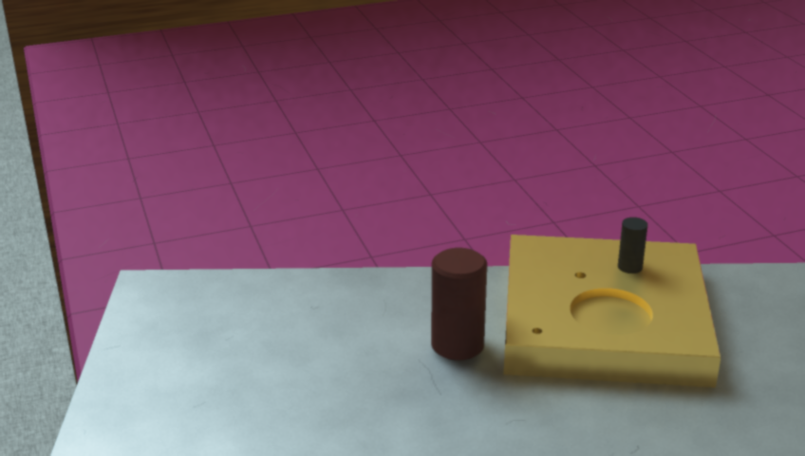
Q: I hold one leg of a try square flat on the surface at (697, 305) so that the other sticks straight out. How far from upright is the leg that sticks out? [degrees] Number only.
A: 0
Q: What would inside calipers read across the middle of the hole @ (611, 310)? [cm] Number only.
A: 3.6
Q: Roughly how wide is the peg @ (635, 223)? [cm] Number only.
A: 1.2
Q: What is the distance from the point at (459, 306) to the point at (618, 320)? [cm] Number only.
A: 7.5
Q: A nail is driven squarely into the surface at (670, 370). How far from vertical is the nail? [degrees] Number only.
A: 90
